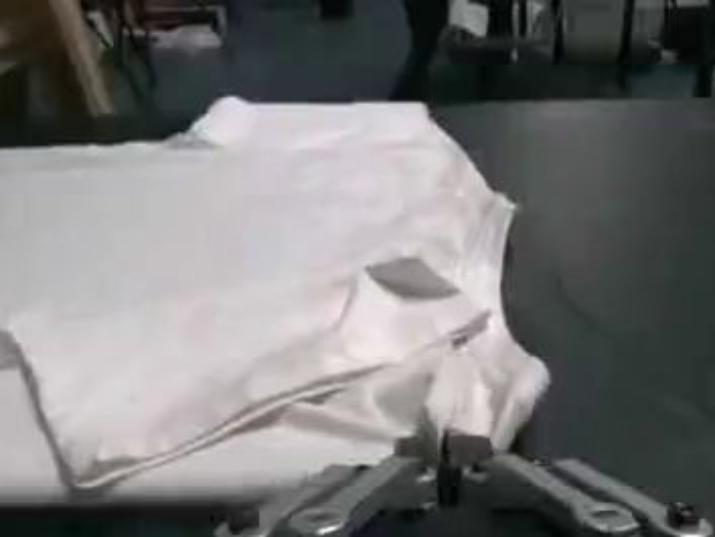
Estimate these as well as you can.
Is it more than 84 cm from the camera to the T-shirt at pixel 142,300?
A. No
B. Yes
A. No
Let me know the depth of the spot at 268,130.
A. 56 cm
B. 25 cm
A. 56 cm
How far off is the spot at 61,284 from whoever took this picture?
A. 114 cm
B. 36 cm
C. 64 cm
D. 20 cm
B. 36 cm
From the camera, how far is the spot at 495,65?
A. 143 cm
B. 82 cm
A. 143 cm
